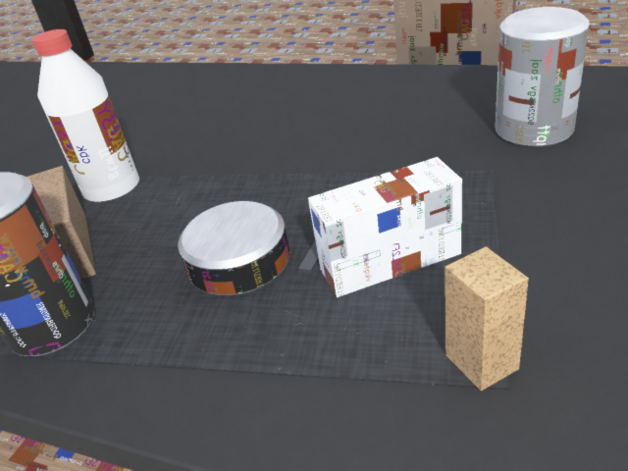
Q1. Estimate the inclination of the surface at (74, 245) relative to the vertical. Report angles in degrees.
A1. 0

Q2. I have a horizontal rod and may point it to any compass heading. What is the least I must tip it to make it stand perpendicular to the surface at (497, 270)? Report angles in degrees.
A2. 90

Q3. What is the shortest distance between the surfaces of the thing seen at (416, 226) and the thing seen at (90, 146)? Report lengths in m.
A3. 0.248

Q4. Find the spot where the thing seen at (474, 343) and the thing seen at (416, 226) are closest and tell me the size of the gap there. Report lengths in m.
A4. 0.079

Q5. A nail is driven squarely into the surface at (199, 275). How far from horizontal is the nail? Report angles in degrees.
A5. 0

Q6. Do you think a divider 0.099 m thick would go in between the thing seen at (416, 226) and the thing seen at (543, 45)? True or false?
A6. true

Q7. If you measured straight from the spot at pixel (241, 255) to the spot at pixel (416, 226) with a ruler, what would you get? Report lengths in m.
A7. 0.129

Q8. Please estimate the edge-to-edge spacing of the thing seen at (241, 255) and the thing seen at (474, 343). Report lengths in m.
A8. 0.146

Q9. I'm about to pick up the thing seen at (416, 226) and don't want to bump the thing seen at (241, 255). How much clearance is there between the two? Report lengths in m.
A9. 0.027

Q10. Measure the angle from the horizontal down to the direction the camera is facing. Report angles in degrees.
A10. 37

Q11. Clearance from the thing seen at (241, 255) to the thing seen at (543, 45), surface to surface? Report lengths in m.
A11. 0.245

